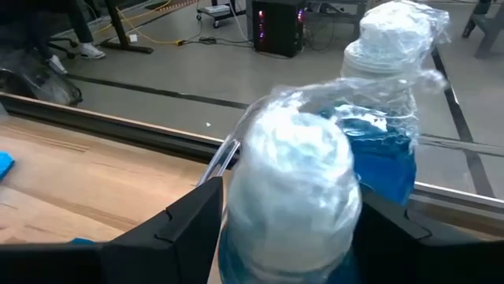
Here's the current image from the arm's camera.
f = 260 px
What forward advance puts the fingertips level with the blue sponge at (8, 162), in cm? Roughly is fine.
16 centimeters
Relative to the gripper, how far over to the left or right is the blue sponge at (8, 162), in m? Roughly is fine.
0.29 meters to the left
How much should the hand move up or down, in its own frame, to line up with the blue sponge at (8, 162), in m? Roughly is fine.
0.07 meters down
